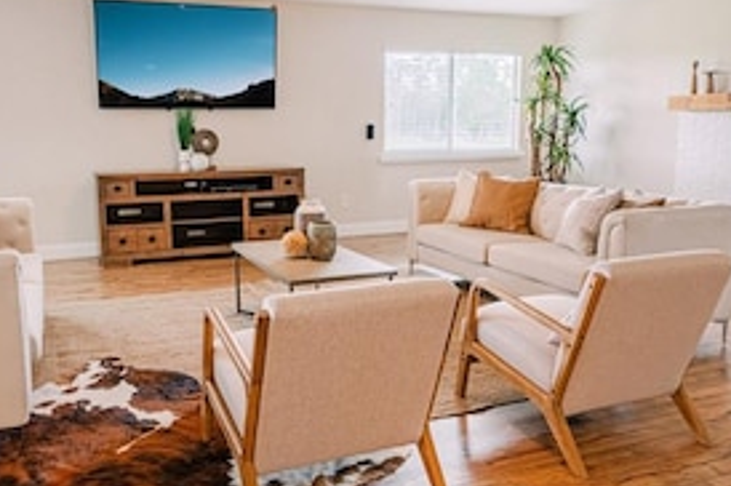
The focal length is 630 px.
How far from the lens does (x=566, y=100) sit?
756 cm

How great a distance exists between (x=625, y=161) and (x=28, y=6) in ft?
20.2

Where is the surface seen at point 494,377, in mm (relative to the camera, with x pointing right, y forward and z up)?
(624, 3281, -666)

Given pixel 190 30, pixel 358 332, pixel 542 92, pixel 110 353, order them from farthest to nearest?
pixel 542 92
pixel 190 30
pixel 110 353
pixel 358 332

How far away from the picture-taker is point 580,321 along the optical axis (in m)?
2.33

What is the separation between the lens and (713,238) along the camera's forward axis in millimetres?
3791

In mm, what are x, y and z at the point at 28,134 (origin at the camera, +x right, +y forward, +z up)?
(-3075, 5435, 986)

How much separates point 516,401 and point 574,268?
958mm

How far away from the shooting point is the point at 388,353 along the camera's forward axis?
1925mm

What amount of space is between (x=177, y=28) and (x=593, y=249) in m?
4.18

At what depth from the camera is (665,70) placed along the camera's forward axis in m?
6.49

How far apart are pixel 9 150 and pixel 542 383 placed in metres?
5.01

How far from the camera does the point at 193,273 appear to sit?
5199mm

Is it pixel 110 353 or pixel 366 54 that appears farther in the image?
pixel 366 54

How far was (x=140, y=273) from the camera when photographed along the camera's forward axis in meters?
5.18

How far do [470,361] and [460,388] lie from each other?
0.61 feet

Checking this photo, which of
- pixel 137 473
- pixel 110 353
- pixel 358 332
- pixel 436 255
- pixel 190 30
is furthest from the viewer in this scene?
pixel 190 30

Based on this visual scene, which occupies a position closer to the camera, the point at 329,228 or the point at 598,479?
the point at 598,479

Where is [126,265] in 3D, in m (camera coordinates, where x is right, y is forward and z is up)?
(-2.14, 5.45, -0.19)

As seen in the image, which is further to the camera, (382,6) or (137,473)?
(382,6)

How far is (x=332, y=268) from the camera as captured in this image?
3.52 metres

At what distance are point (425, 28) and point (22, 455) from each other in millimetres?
5912

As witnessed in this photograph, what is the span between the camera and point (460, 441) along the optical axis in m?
2.65
